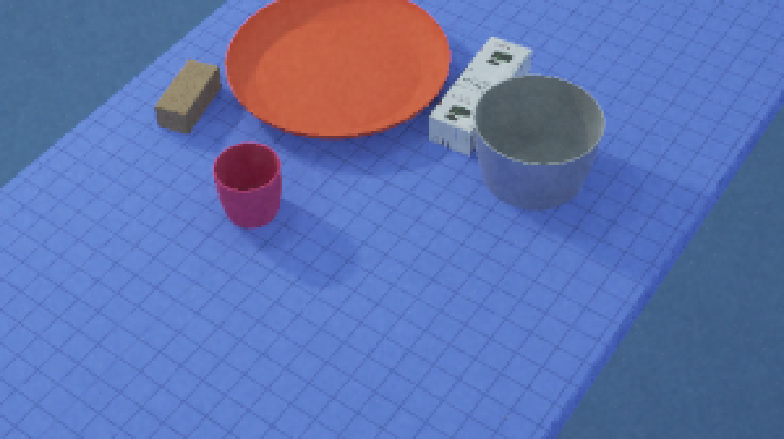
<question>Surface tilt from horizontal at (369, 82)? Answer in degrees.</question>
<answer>0°.</answer>
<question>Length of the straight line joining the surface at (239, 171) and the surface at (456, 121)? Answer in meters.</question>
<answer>0.191 meters.</answer>
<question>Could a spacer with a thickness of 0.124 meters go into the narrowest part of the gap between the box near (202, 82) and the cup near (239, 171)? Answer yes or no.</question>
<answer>No.</answer>
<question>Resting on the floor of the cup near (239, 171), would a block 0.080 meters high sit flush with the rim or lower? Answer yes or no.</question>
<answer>No.</answer>
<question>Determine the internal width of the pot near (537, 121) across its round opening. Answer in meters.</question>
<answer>0.103 meters.</answer>
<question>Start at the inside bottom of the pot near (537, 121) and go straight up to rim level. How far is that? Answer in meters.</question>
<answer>0.061 meters.</answer>
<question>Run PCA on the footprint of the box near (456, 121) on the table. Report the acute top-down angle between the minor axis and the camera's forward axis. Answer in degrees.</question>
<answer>60°.</answer>
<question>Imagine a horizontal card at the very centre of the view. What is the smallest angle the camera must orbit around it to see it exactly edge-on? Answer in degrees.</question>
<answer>49°.</answer>
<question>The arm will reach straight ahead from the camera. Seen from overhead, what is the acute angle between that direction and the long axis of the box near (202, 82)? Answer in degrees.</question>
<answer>21°.</answer>
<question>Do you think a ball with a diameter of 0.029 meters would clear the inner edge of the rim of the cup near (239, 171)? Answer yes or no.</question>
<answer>Yes.</answer>
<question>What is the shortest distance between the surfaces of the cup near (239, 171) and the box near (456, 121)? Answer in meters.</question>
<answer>0.142 meters.</answer>
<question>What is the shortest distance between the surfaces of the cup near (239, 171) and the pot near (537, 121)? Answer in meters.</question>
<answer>0.161 meters.</answer>
